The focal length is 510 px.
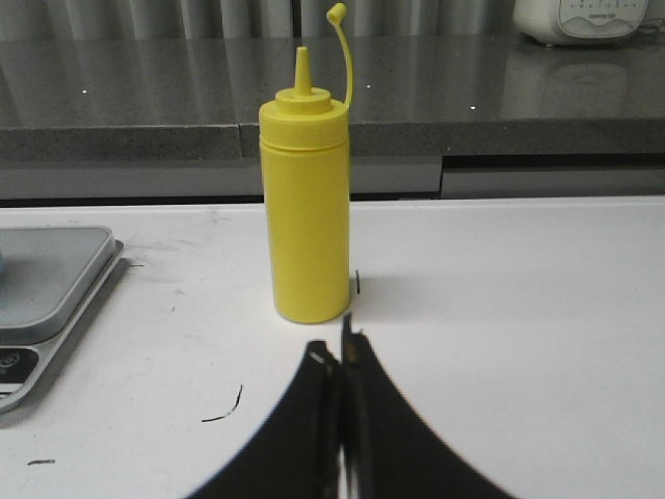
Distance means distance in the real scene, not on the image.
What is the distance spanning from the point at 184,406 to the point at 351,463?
0.28m

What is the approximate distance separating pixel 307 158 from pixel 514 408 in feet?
0.68

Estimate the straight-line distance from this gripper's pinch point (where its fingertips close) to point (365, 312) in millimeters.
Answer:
303

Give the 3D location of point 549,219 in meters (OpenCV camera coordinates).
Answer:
(0.234, -0.019, 0.547)

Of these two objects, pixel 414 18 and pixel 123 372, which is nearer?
pixel 123 372

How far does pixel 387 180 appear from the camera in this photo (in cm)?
59.4

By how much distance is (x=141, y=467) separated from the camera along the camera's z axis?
0.30 m

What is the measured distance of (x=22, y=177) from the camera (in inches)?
23.16

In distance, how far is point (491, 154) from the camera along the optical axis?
1.847ft

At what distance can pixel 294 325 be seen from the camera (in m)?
0.40

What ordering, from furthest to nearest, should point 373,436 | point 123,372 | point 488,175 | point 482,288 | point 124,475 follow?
point 488,175
point 482,288
point 123,372
point 124,475
point 373,436

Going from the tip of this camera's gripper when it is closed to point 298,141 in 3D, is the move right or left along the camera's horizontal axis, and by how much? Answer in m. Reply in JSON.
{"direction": "left", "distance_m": 0.023}

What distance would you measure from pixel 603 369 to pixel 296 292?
221mm

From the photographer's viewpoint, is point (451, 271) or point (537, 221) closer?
point (451, 271)

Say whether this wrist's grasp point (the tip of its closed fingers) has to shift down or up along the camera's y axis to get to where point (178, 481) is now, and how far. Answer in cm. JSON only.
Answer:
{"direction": "down", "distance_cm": 10.4}

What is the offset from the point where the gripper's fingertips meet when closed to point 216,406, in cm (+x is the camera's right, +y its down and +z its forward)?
(-7.6, 7.8, 21.7)

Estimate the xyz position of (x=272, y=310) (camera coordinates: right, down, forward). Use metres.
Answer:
(-0.047, 0.060, 0.422)

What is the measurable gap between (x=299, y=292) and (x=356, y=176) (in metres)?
0.24

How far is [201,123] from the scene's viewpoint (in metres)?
0.55

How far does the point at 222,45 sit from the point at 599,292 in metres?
0.83

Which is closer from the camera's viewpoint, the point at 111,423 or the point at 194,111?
the point at 111,423

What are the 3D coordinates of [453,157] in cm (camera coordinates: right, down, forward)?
(14.3, -9.2, 58.9)

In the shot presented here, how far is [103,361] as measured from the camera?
1.223ft

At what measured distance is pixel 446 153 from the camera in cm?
56.3

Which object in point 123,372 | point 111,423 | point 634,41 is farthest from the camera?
point 634,41

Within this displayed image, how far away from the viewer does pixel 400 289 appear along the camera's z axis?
44.5 centimetres
